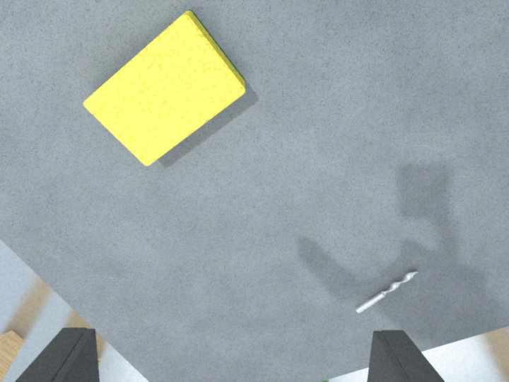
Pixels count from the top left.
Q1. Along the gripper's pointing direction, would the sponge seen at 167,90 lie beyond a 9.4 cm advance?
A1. yes

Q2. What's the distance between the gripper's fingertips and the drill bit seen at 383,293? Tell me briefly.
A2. Estimated at 38 cm.

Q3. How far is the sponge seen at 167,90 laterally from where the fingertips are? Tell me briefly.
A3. I'd say 5 cm left.

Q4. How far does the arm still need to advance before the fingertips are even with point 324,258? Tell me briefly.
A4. 29 cm along the approach axis.

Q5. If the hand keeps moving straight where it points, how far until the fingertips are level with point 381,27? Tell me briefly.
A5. Point 381,27: 23 cm.

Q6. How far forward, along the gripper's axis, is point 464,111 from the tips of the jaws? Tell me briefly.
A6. Approximately 25 cm.

